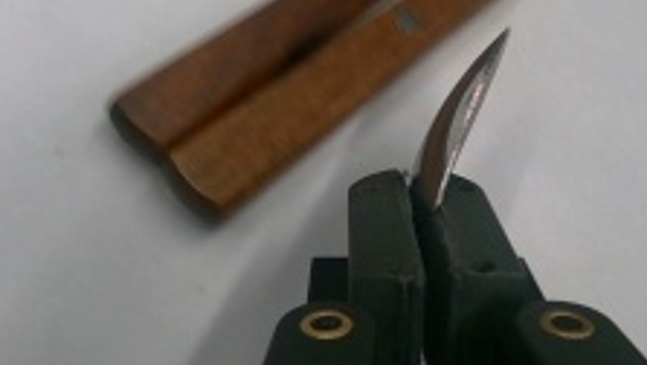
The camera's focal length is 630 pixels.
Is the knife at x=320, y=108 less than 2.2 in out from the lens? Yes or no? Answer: no
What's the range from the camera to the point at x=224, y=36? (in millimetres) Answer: I'd estimate 130 mm.
